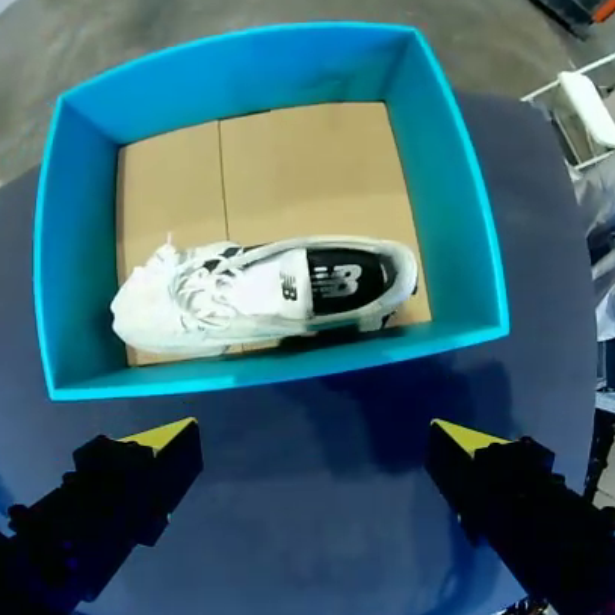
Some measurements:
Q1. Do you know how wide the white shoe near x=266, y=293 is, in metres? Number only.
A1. 0.075

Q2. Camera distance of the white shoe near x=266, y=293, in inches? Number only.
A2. 9.3

